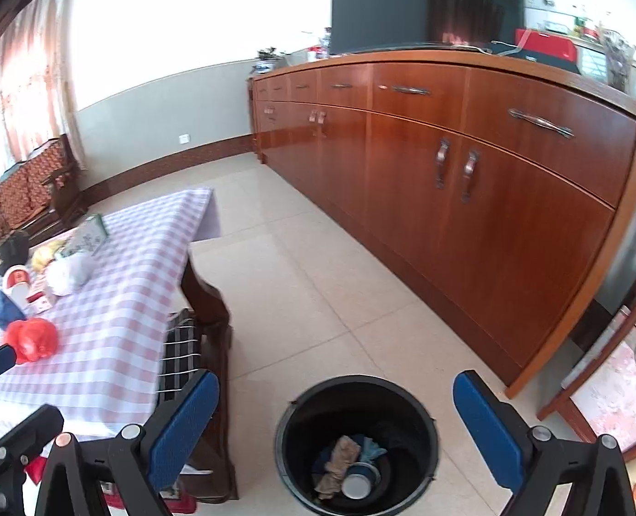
Q: Would you say pixel 438,81 is behind pixel 349,475, depth-wise, from the camera's view?
A: Yep.
Q: Would you say pixel 424,399 is behind pixel 238,209, depth-wise, from the camera's view?
A: Nope.
Q: Would you say pixel 244,170 is behind pixel 291,510, depth-wise, from the camera's view?
A: Yep.
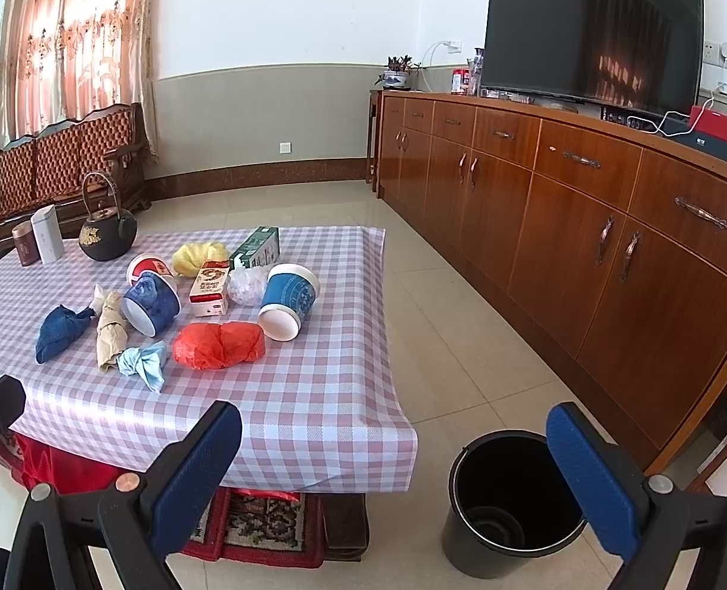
Q: Would you say pixel 160,286 is behind pixel 575,58, depth-wise, from the camera's view?
A: Nope.
Q: Would you say pixel 168,419 is behind pixel 242,294, depth-wise, from the camera's view?
A: Nope.
